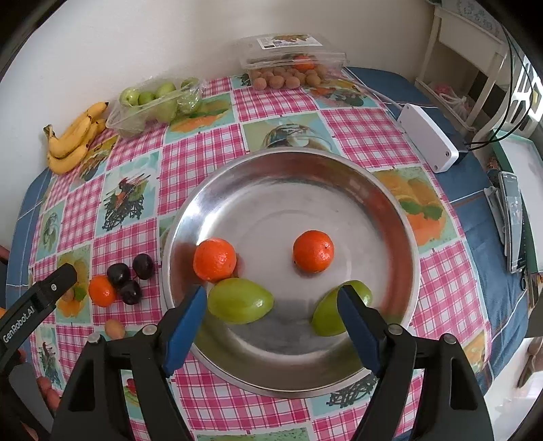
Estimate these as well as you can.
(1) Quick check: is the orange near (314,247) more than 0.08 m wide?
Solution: No
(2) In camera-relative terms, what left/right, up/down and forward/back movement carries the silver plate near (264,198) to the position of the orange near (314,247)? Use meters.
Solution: Right 0.041 m; down 0.048 m; back 0.052 m
